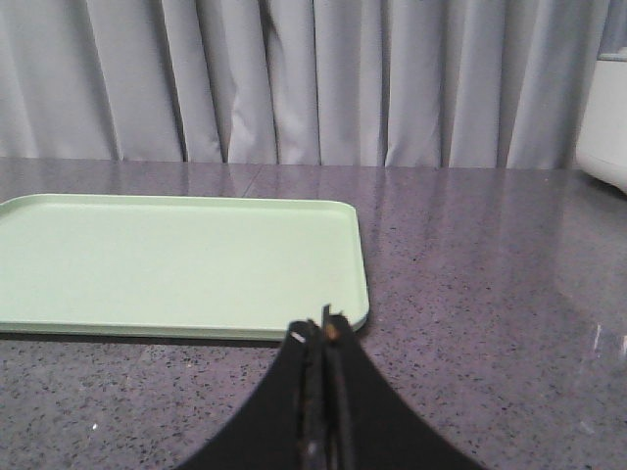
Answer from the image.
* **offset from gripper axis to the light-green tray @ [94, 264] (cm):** left 18, down 10
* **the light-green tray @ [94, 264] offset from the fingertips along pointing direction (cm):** 26
